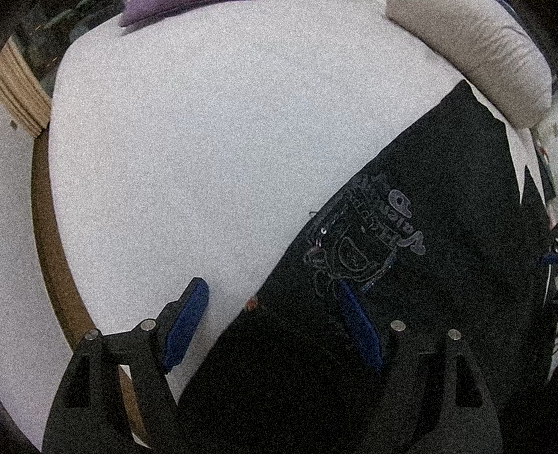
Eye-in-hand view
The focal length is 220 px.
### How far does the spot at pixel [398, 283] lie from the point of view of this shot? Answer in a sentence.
From where the picture was taken, the spot at pixel [398, 283] is about 134mm away.

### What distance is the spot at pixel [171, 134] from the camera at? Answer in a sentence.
In camera coordinates, the spot at pixel [171, 134] has a depth of 180mm.

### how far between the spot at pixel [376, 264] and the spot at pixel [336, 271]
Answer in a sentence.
The spot at pixel [376, 264] and the spot at pixel [336, 271] sit about 31mm from each other.

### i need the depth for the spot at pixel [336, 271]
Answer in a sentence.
From the lens, the spot at pixel [336, 271] is about 137mm away.

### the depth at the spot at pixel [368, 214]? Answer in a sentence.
Along the camera's viewing axis, the spot at pixel [368, 214] is 150mm out.

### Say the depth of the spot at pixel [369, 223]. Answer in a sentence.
From the look of it, the spot at pixel [369, 223] is 148mm from the camera.

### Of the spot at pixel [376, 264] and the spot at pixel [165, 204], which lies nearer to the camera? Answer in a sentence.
Weighing the spot at pixel [376, 264] against the spot at pixel [165, 204] for camera distance, the nearer is the spot at pixel [376, 264].

